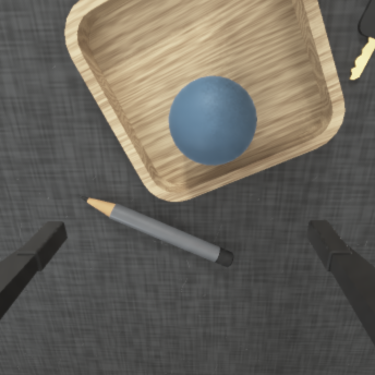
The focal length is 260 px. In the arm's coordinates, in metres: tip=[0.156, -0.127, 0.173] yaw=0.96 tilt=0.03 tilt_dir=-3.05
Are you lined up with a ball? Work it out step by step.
Ball: at (213, 120)
Spot straight below the gripper: (196, 149)
Error right in the image ≈ 0.012 m
Error up in the image ≈ 0.033 m
Image right, in the arm's axes = (cos(yaw), sin(yaw)) = (cos(0.96), sin(0.96)) = (0.574, 0.819)
Image up, in the arm's axes = (-sin(yaw), cos(yaw)) = (-0.819, 0.574)
Move = error right × image right + error up × image up = 0.012 × (0.574, 0.819) + 0.033 × (-0.819, 0.574) = (-0.020, 0.029) m
Target = tip + move = (0.156, -0.127) + (-0.020, 0.029) = (0.136, -0.098) m
Length of the move = √((-0.020)² + 0.029²) = 0.035 m
Lined up (within 0.02 m)? 0.035 ≥ 0.02, so no
